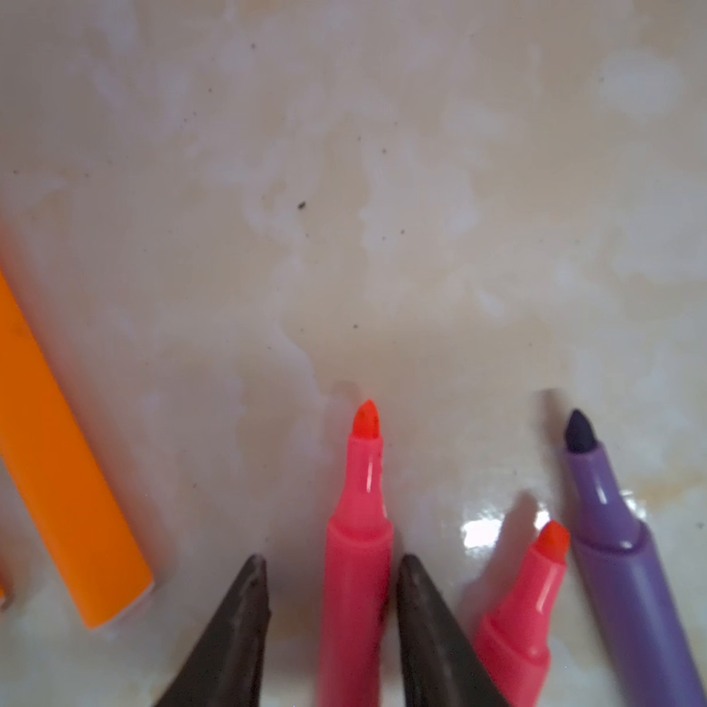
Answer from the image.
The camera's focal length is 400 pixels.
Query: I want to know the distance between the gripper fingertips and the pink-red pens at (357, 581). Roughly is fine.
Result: 1 cm from the fingertips.
